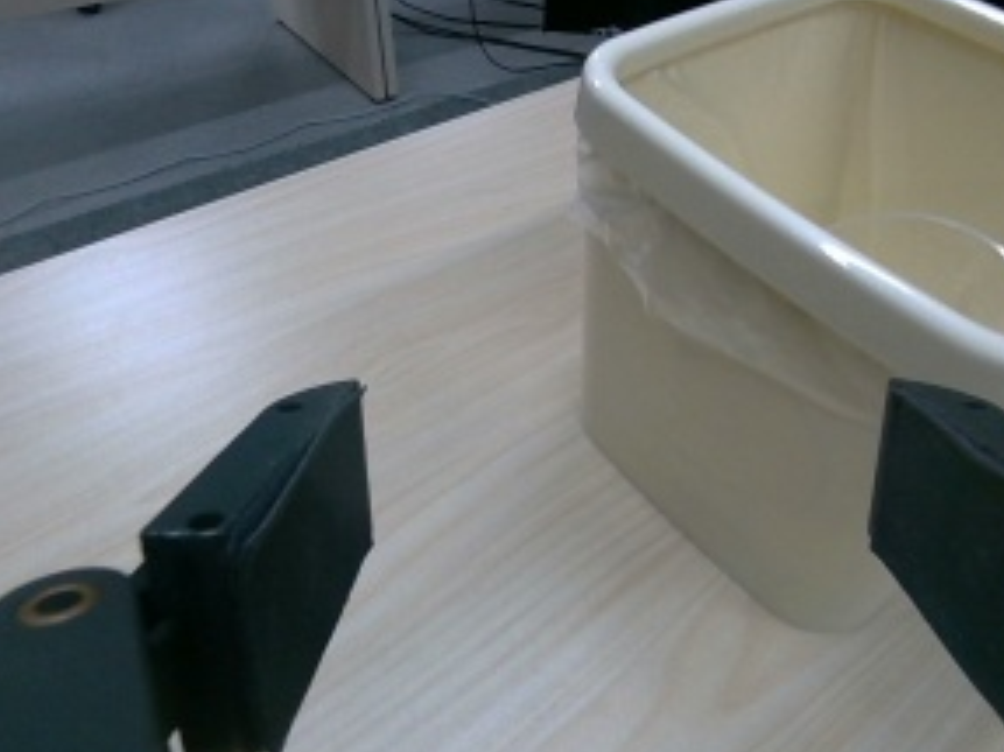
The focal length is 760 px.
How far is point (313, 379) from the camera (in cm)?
32.9
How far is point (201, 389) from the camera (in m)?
0.322
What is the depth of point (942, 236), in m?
0.304
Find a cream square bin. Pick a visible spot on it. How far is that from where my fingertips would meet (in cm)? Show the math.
Where the fingertips would meet: pixel (635, 421), depth ≈ 11.2 cm
Cream square bin: pixel (904, 194), depth ≈ 30.9 cm
Ahead = object depth - fingertip depth = 30.9 - 11.2 = 19.7 cm
Right of the fingertips ≈ 12.9 cm
Down from the fingertips ≈ -8.1 cm
Straight-line distance = √(ahead² + right² + down²) = √(19.7² + 12.9² + (-8.1)²) = 24.9 cm
